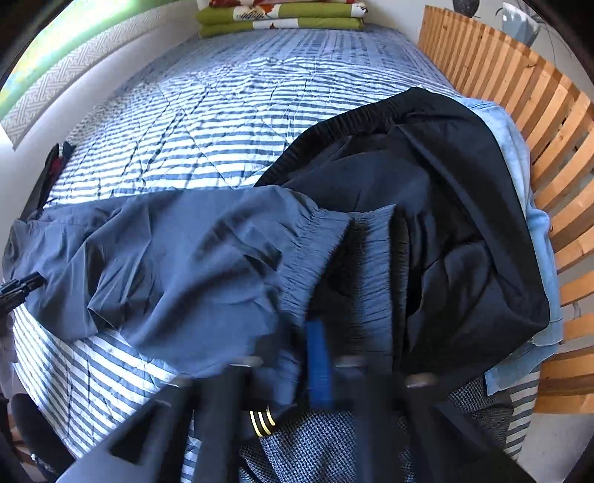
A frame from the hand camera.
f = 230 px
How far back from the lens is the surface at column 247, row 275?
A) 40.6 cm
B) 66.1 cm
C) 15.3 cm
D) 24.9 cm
C
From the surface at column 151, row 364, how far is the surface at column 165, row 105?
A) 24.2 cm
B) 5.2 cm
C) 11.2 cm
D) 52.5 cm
D
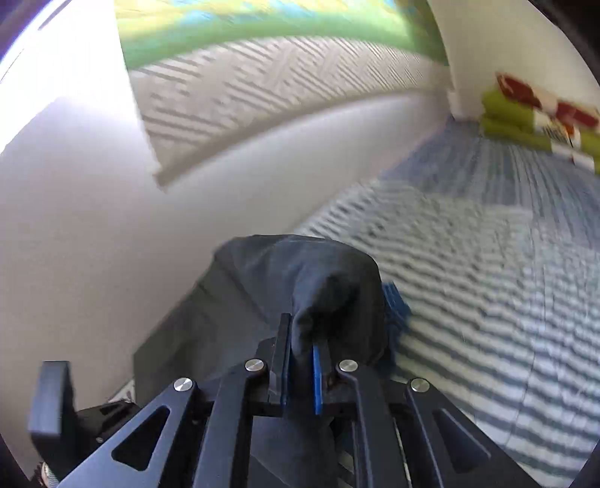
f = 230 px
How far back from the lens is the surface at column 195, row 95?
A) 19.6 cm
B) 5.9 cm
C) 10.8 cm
A
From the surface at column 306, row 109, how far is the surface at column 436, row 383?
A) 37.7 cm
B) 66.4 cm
A
